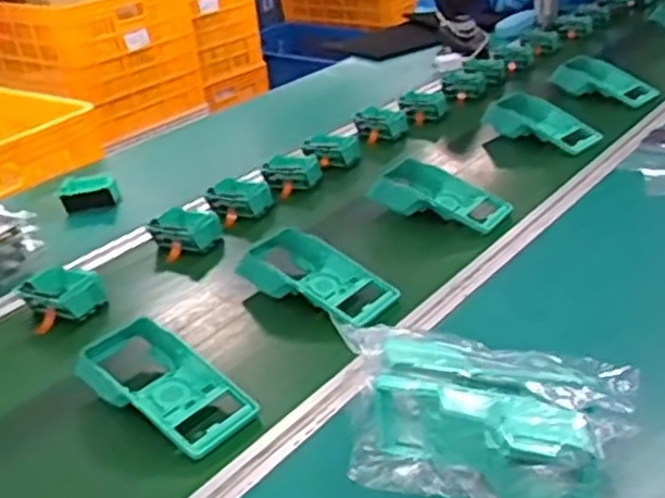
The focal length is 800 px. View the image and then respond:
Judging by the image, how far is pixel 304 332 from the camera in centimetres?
89.3

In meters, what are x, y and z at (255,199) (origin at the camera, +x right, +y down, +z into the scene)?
(-0.106, -0.069, 1.132)

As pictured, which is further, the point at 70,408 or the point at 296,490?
the point at 70,408

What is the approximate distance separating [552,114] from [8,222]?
0.837m

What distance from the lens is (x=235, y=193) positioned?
112.9 cm

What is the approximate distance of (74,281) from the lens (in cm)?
95.5

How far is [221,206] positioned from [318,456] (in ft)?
1.789

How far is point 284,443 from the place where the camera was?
2.281 ft

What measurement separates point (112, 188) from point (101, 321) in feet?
1.098

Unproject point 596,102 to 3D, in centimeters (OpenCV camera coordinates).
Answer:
(49.7, -27.6, 148.9)

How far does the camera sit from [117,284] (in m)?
1.009

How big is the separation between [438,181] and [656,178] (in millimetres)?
314

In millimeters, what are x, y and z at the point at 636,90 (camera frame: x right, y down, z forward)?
(565, -295, 1464)

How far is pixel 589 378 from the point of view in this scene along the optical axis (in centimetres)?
61.2

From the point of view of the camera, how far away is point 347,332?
2.244ft

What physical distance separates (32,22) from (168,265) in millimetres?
1660

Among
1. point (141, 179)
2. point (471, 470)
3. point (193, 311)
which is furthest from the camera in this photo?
point (141, 179)

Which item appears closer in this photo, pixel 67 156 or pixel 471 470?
pixel 471 470

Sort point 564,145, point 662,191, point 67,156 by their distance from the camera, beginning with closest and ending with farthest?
1. point 662,191
2. point 564,145
3. point 67,156

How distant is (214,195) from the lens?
44.81 inches

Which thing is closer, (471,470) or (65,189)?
(471,470)

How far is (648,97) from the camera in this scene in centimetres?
145.1

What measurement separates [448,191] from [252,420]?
49.1cm
